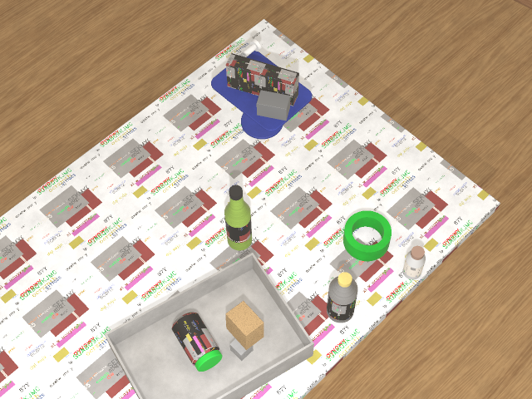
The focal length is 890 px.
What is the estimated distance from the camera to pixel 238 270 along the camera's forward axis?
207.9 centimetres

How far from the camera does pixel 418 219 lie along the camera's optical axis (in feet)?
7.147

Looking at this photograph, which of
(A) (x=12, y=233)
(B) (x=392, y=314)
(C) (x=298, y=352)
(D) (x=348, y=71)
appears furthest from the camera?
(D) (x=348, y=71)

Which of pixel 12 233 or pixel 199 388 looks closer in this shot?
pixel 199 388

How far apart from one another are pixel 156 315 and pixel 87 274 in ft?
0.706

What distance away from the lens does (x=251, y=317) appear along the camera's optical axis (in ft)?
6.361

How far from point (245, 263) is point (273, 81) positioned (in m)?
0.438

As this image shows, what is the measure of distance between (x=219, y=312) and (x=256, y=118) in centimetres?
47.4

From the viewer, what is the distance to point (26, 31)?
3563mm

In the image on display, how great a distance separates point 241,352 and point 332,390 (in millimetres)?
918

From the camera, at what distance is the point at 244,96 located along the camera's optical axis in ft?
7.202

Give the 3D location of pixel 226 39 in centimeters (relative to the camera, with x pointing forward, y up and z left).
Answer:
(352.9, 63.2, 15.6)

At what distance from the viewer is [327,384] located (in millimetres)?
2821

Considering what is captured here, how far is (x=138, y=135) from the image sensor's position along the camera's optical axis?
2314 mm

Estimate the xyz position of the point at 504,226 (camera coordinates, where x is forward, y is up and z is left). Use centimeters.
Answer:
(309.5, -9.4, -82.8)

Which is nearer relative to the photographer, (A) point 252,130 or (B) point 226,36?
(A) point 252,130

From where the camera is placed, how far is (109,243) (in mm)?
2157

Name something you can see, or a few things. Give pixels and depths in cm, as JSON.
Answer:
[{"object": "box", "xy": [261, 77], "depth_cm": 212.6}]
